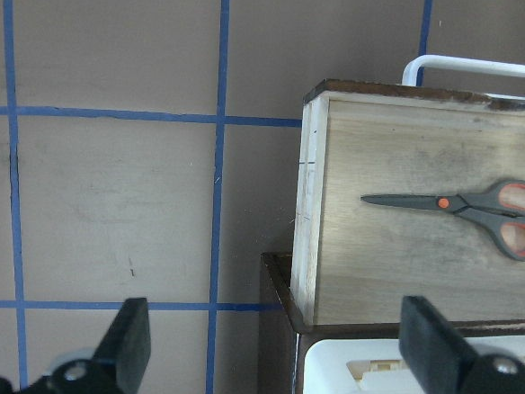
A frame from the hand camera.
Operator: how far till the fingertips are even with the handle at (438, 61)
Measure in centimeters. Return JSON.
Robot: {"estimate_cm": 24.0}
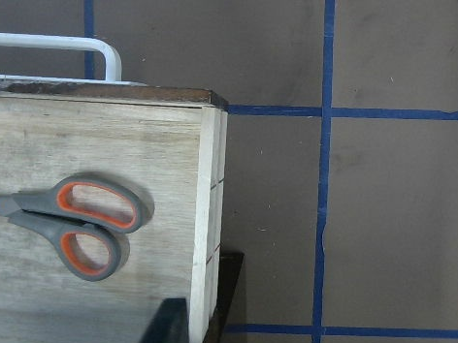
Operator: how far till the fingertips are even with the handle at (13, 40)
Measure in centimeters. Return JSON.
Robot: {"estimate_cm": 16.9}
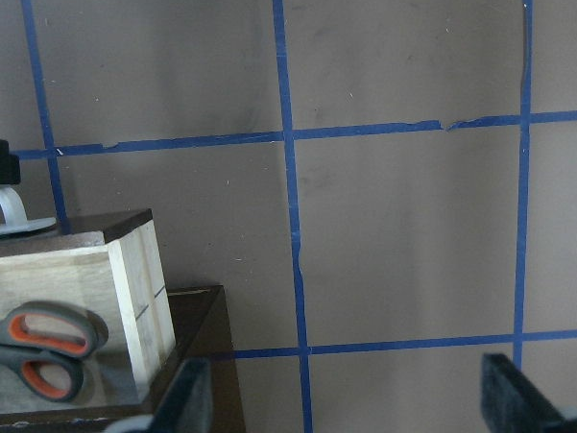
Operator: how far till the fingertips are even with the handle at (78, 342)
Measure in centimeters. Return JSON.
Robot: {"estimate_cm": 15.8}
